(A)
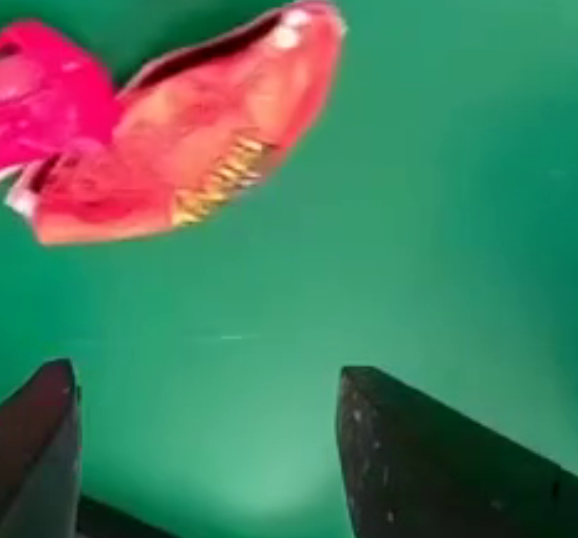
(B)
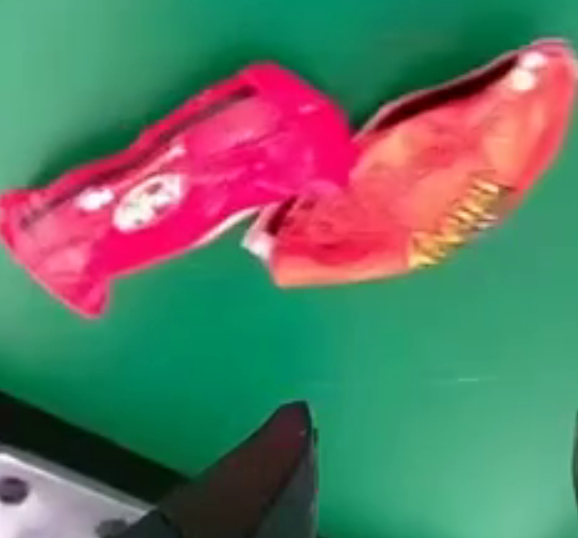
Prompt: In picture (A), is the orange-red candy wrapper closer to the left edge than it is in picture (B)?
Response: yes

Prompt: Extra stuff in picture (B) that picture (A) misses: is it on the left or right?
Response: left

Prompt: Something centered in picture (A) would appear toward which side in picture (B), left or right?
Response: right

